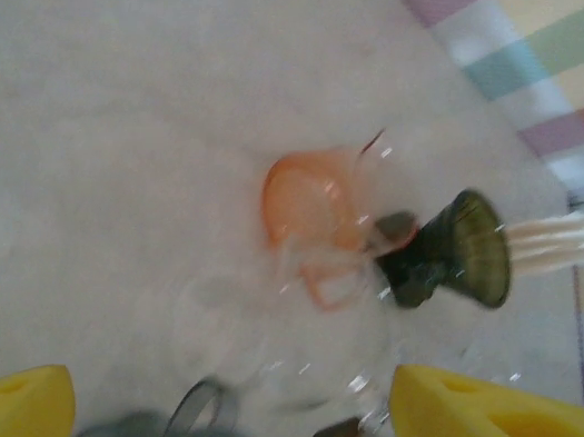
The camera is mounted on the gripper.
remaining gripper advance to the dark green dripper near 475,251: 0.294 m
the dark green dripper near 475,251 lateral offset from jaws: right 0.238 m
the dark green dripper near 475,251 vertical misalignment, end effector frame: down 0.136 m
